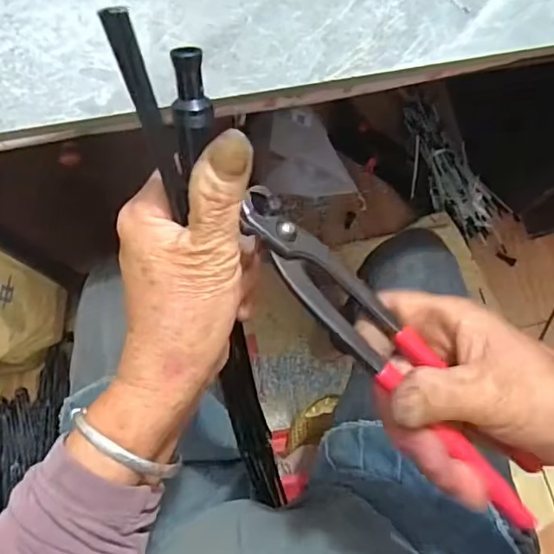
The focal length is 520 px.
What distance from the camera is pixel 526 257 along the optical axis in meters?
1.123

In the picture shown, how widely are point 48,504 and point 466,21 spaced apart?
0.393 metres

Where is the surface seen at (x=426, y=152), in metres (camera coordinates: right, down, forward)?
(0.330, -0.275, 1.143)

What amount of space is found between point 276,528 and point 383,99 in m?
1.049

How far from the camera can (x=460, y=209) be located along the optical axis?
1.108m

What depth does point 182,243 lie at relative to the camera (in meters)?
0.231

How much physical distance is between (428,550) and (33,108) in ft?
1.375

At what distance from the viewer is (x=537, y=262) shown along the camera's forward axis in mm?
1127

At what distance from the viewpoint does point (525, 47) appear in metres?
0.364

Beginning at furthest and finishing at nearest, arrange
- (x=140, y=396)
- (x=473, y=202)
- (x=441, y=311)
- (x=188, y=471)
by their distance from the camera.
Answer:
(x=473, y=202) → (x=188, y=471) → (x=441, y=311) → (x=140, y=396)

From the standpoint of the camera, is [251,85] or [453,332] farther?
[251,85]

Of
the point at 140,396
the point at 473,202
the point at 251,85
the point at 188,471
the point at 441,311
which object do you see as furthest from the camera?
the point at 473,202

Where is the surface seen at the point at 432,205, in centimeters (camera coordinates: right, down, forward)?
(34.2, -15.8, 114.5)

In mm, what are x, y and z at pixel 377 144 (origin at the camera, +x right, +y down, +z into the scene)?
(234, -306, 1197)

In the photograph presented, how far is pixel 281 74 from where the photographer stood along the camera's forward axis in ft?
1.175

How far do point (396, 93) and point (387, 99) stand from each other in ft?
0.079

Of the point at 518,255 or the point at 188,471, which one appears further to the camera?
the point at 518,255

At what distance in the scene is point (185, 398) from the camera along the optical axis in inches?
9.46

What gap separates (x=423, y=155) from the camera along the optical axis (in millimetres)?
1143

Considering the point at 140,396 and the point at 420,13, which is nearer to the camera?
the point at 140,396

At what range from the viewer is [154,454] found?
0.248m

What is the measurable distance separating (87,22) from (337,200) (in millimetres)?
824

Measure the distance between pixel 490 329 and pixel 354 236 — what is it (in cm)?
92.4
